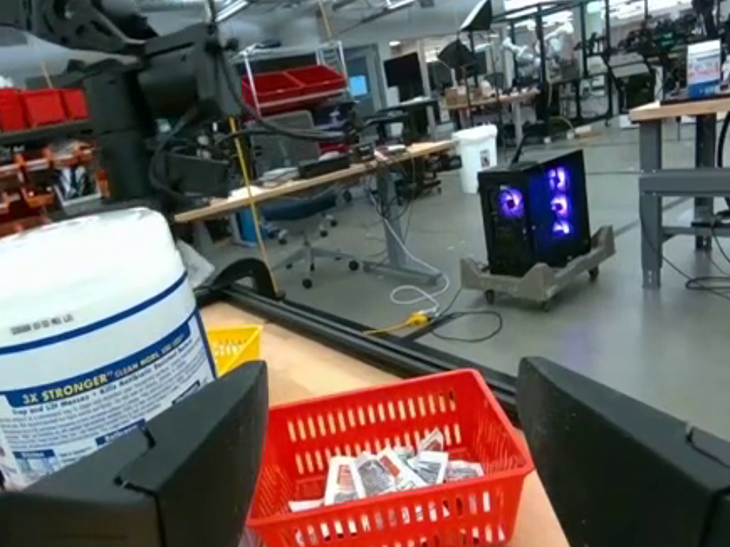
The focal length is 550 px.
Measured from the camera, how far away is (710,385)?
1.63 meters

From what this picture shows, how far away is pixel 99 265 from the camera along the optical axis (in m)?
0.17

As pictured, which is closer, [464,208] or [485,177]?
[485,177]

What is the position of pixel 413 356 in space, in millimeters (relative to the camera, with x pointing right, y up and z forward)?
(43, -74, 486)

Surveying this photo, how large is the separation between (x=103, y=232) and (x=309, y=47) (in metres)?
4.89

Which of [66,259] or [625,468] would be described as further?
[66,259]

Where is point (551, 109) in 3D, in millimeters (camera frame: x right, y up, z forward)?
(1603, 1414, 4804)

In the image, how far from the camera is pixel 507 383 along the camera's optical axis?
417mm

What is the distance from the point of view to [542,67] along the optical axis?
466.6cm

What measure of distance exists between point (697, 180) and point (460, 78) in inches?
115.10

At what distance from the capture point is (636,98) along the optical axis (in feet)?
14.74

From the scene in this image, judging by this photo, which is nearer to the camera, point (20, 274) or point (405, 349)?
point (20, 274)

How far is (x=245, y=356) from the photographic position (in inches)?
19.41

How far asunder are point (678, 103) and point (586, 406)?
2.06m

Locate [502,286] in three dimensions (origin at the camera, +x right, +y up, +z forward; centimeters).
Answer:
(59.0, -5.5, 237.7)

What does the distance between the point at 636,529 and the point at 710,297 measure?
97.10 inches

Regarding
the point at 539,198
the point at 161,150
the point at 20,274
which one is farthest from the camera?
the point at 539,198

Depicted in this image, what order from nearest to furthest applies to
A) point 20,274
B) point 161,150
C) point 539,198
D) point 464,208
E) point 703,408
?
point 20,274
point 161,150
point 703,408
point 539,198
point 464,208

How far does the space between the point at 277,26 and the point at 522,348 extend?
3.67 m

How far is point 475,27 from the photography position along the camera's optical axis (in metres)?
4.67

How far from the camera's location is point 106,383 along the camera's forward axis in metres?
0.18

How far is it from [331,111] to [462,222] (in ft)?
3.80

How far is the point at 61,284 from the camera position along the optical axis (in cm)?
16.6
